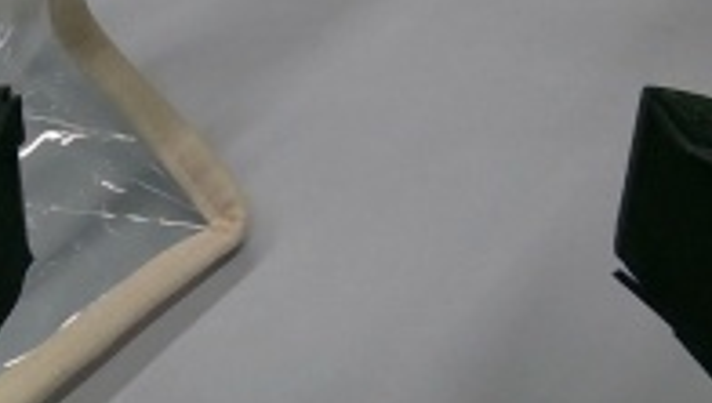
Let me know whether pixel (412, 99) is farther from the camera than 53 cm.

no

how about pixel (659, 165), is it farther than 19 cm from the camera

no

What distance is pixel (415, 99) from the camera at? Use a full sentence.

From where the picture was taken, pixel (415, 99) is about 22.1 cm away.

I'm checking: pixel (590, 292) further than 9 cm from the camera?

yes

How far apart, point to point, are pixel (415, 99) and pixel (408, 314)? Use a full sentence.

A straight line from pixel (415, 99) to pixel (408, 314) would be 7.1 cm long.

If I'm looking through this camera, how far away is pixel (521, 350)? Use a full sentence.

The depth at pixel (521, 350) is 16.8 cm.

Next, the distance between pixel (412, 99) and pixel (521, 350). Use a full sentence.

In the real scene, pixel (412, 99) and pixel (521, 350) are separated by 8.1 cm, point to point.

